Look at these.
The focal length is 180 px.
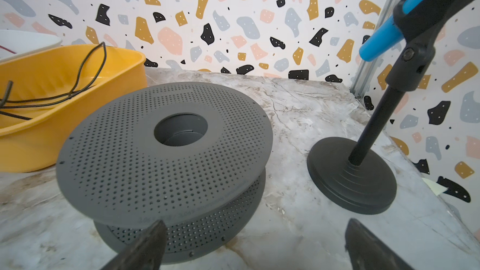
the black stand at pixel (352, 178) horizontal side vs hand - Right.
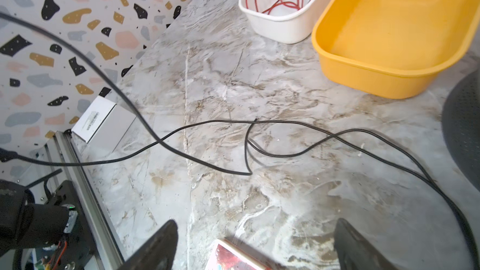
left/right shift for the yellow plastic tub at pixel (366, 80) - Right 14 centimeters.
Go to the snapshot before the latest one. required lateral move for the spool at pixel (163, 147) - Left.
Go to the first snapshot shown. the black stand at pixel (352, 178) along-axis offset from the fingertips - 12 centimeters.
